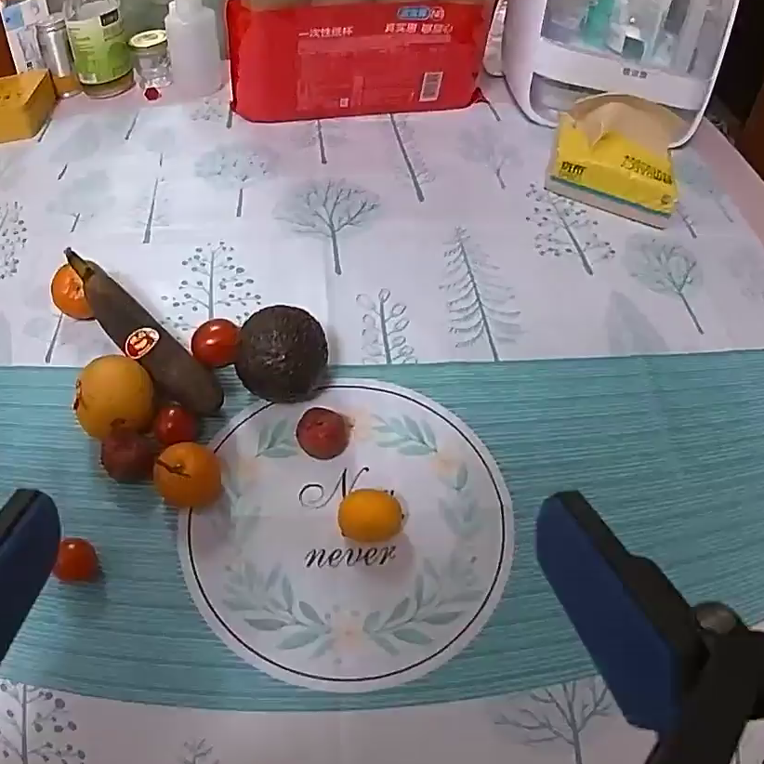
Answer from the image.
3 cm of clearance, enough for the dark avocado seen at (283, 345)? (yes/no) no
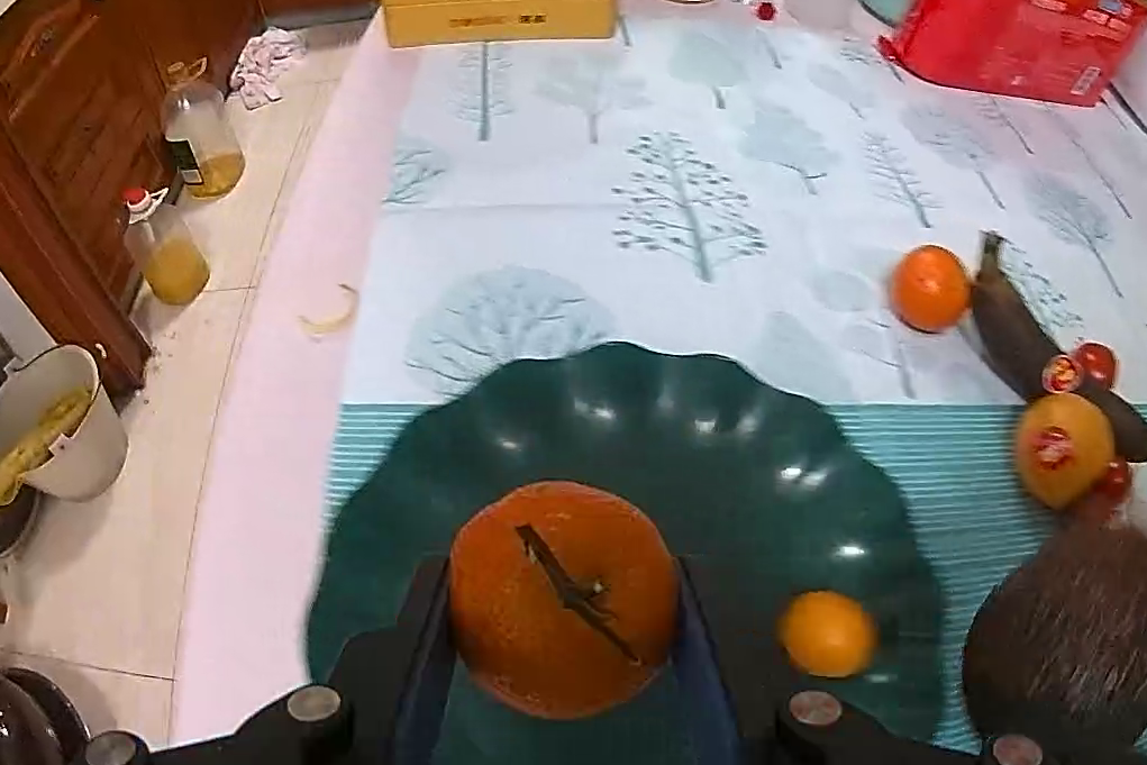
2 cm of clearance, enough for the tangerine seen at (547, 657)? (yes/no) no
